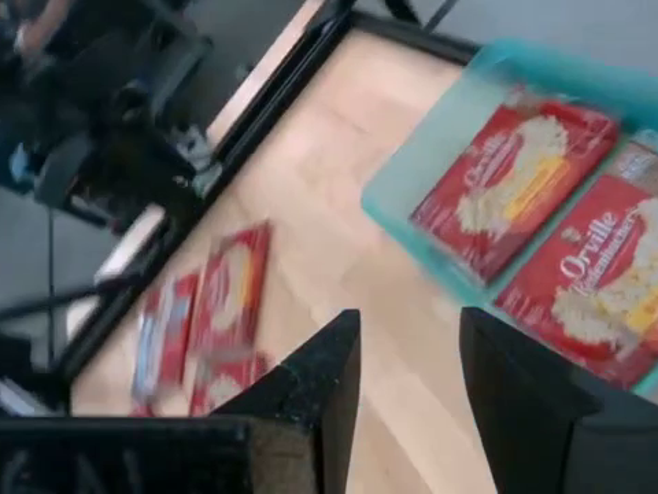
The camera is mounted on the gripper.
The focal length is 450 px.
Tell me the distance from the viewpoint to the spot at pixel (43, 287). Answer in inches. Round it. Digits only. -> 130
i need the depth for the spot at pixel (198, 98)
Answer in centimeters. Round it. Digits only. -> 310
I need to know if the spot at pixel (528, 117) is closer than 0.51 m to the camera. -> Yes
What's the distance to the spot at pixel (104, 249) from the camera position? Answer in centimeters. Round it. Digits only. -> 291
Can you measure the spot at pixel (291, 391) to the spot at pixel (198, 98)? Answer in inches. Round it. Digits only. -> 131
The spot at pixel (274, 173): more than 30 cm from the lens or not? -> Yes
